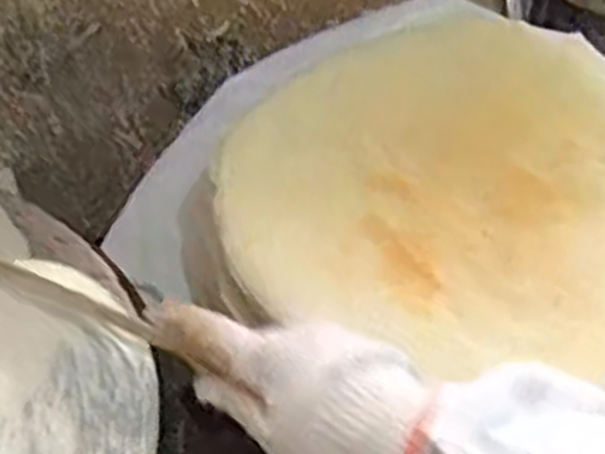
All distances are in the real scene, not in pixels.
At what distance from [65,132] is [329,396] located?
0.68m

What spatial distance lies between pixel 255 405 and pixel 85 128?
64.3 cm

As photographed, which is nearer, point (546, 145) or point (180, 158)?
point (546, 145)

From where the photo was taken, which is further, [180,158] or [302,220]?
[180,158]

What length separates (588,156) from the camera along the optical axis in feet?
2.60

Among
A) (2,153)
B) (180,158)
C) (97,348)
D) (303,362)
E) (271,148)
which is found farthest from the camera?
(2,153)

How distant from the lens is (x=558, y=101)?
81.6 cm

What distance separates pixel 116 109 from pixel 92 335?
1.723 feet

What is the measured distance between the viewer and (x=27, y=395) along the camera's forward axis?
0.55 m

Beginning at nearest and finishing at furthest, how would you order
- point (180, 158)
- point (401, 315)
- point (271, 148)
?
point (401, 315), point (271, 148), point (180, 158)

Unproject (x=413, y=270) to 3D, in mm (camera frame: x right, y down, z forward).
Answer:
(84, 33, 709)

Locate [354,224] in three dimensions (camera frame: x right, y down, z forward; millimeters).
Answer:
(41, -1, 735)

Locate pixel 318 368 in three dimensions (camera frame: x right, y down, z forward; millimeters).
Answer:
(8, 71, 470)

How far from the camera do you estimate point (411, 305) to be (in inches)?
27.00

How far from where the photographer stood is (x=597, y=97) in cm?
81.6

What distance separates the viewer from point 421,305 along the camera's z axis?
68.7 cm

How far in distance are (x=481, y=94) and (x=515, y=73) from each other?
3.9 cm

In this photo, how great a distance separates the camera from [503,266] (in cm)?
72.5

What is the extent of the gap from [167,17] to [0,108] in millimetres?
193

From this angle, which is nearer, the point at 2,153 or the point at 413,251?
the point at 413,251

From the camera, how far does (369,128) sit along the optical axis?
2.676 feet

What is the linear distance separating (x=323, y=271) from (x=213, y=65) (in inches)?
16.72

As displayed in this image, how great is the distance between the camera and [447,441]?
414mm
